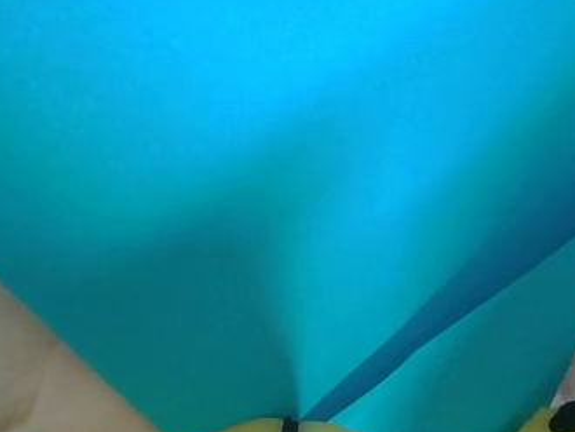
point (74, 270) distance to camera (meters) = 0.066
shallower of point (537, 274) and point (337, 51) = point (337, 51)
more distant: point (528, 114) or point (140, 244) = point (528, 114)
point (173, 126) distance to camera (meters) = 0.067
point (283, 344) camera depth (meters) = 0.087
